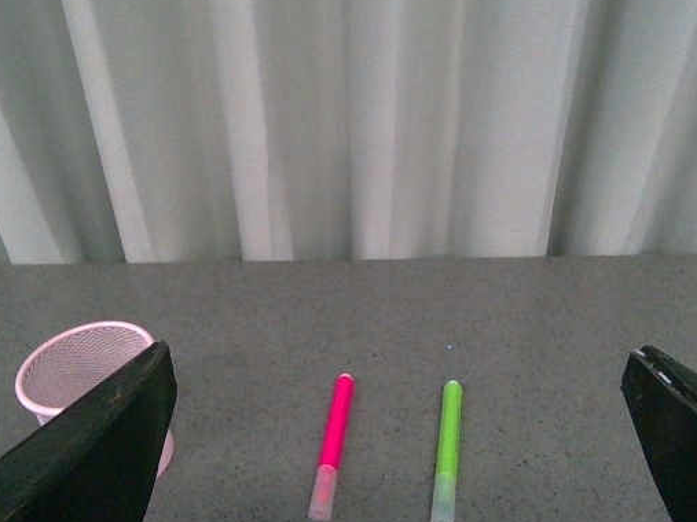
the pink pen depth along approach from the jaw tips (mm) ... 229
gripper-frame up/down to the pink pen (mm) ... 278 down
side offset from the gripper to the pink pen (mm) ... 15 to the left
